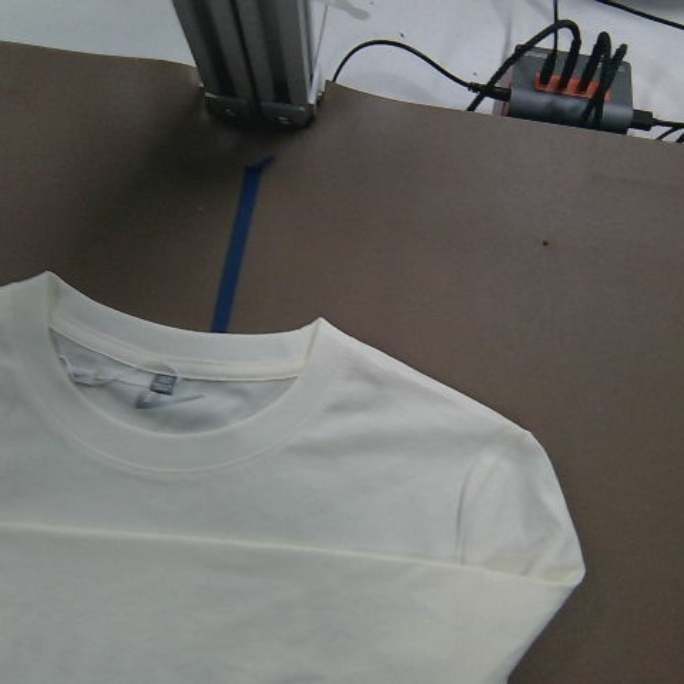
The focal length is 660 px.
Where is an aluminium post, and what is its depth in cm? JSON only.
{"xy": [248, 57], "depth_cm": 35.2}
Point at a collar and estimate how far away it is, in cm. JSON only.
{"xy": [191, 386], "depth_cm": 38.5}
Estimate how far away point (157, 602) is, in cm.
36.4
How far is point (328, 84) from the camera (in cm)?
41.8
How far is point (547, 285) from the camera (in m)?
0.400
